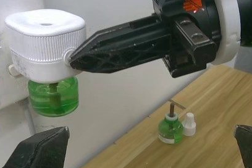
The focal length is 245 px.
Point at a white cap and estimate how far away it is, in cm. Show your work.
Pixel: (187, 125)
Opposite edges: (189, 112), (189, 136)
Size in the image = 136 − 112 = 24 px
Physical size ≈ 4.2 cm
Depth = focal length × physical size / size in the image = 245 × 4.2 / 24 = 42.9 cm
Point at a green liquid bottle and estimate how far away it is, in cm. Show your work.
Pixel: (53, 96)
Opposite edges: (30, 100), (78, 95)
Size in the image = √((78 − 30)² + (100 − 95)²) = 48 px
Physical size ≈ 3.9 cm
Depth = focal length × physical size / size in the image = 245 × 3.9 / 48 = 19.9 cm
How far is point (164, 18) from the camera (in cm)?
15.6
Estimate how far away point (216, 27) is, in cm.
15.6
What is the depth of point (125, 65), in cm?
16.8
